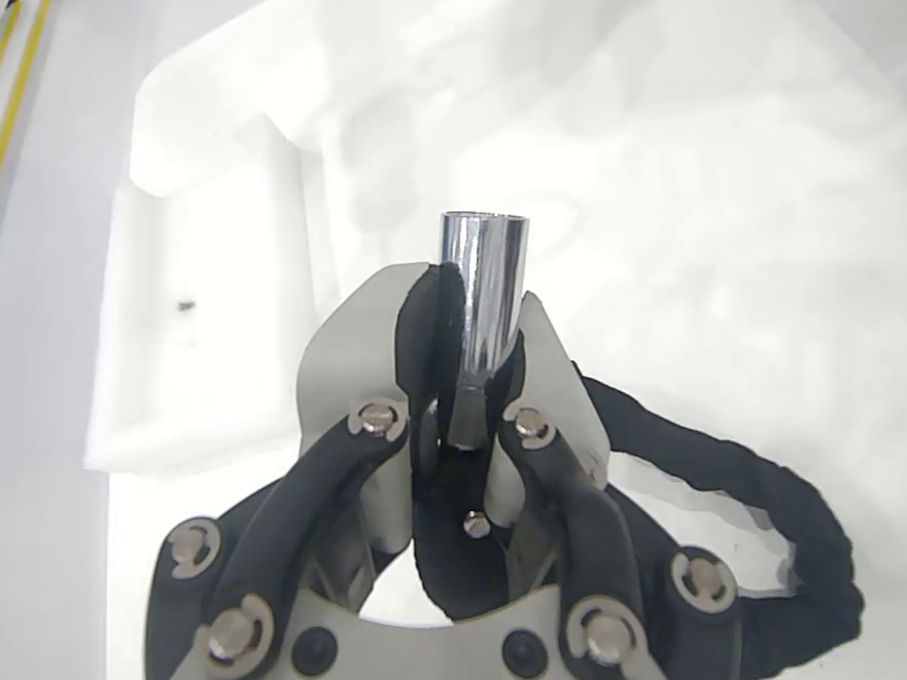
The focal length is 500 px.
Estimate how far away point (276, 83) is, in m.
0.493
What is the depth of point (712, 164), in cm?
30.2
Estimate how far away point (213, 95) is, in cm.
52.5
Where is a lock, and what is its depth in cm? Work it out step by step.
Location: (482, 289)
Edges: (470, 449), (486, 213)
Apparent size = √((486 - 470)² + (449 - 213)²) = 237 px
True size ≈ 4.9 cm
Distance from the camera = focal length × true size / apparent size = 500 × 4.9 / 237 = 10.3 cm
